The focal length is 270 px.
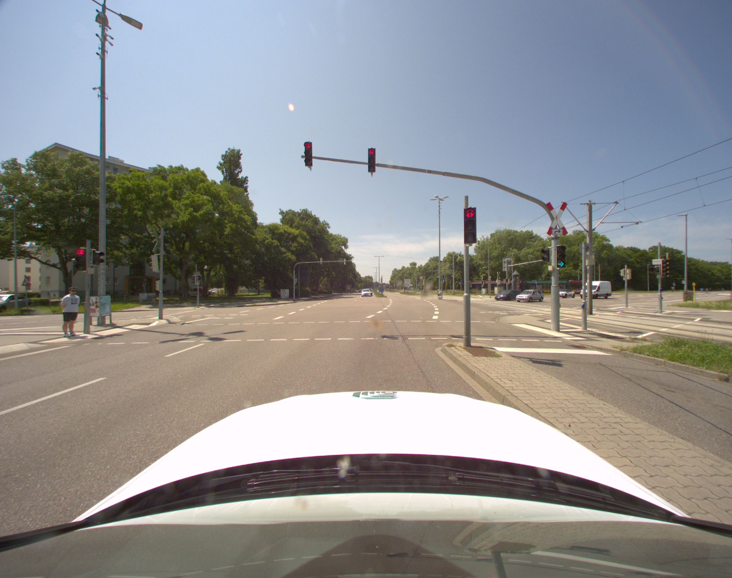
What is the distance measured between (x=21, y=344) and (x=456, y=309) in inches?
797

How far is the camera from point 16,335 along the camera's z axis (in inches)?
391

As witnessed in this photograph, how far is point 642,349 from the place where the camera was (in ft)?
21.6

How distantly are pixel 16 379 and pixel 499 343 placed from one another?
1034cm

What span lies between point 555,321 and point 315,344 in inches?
480

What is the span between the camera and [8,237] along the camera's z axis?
26.1 metres

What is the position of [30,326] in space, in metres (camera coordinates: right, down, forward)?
(-16.07, 1.84, 12.92)

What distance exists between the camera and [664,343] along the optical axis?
710 cm

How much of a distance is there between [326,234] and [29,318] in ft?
140

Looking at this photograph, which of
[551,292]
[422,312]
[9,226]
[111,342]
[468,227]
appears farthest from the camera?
[551,292]

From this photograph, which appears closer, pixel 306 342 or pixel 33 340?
pixel 306 342

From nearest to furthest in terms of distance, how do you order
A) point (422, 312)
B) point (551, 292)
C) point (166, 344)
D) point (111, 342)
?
point (166, 344) < point (111, 342) < point (422, 312) < point (551, 292)

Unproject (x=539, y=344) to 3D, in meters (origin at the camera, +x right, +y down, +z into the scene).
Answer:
(4.62, 1.56, 7.51)

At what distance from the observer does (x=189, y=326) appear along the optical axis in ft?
39.5

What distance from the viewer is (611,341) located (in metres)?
8.16

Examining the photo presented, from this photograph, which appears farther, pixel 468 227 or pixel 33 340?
pixel 33 340

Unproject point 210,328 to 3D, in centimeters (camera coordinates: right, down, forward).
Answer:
(-663, 166, 1128)

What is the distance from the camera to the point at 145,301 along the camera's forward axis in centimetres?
3338

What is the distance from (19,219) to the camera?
2824 cm

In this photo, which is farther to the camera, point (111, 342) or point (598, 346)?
point (111, 342)

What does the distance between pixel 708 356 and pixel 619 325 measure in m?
8.14

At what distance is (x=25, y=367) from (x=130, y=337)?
3.71 meters

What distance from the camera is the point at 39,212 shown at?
92.6ft
